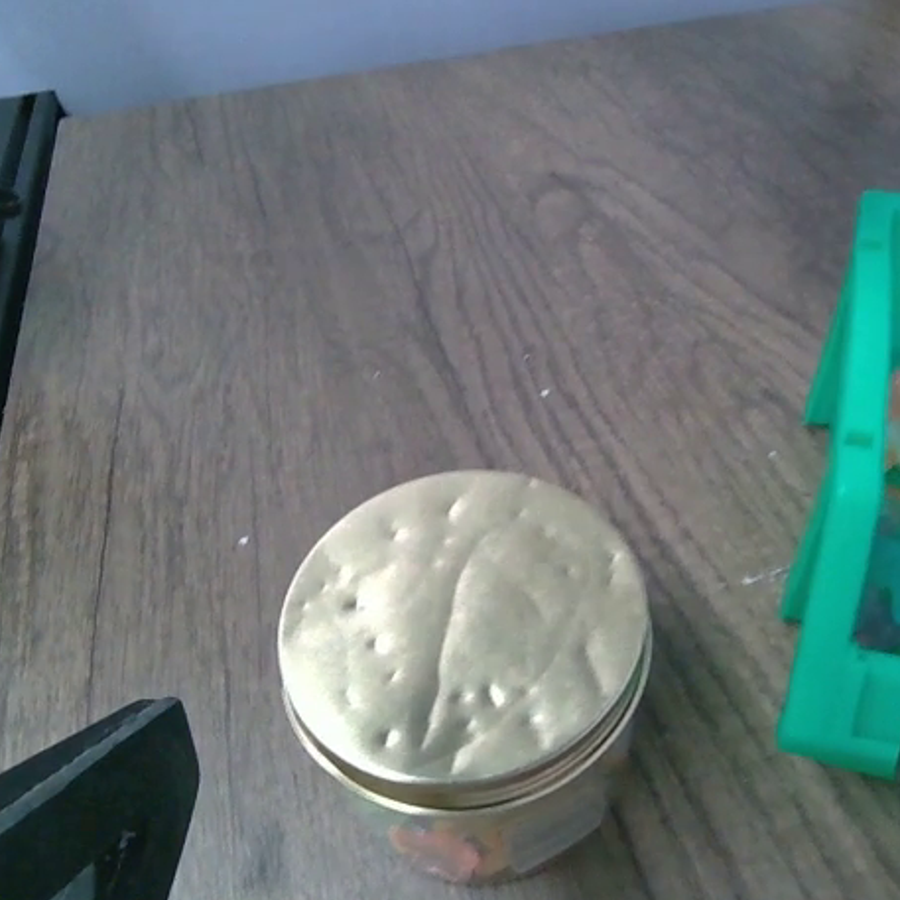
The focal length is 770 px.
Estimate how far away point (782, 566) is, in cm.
25.4
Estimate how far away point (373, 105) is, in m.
0.52
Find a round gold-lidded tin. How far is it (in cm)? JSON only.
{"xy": [465, 627], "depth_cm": 16.7}
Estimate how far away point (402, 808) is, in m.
0.15
